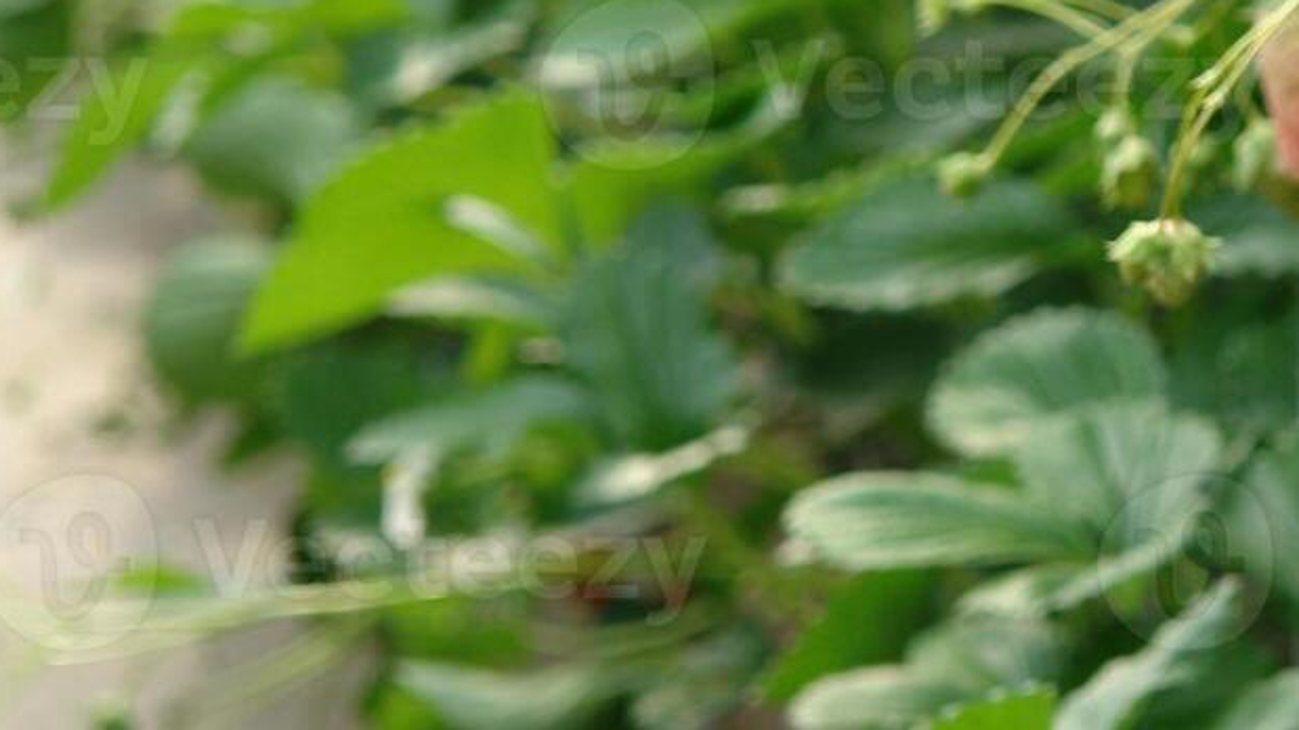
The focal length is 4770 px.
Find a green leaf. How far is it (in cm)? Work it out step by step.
Position in the image: (1035, 521)
Endpoints: (790, 540), (1220, 468)
Apparent size = √((1220 − 790)² + (540 − 468)²) = 436 px
Real size ≈ 8.5 cm
Depth = focal length × real size ÷ apparent size = 4770 × 8.5 ÷ 436 = 93.0 cm
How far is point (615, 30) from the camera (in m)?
1.178
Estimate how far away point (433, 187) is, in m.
1.131
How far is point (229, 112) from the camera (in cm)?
134.6
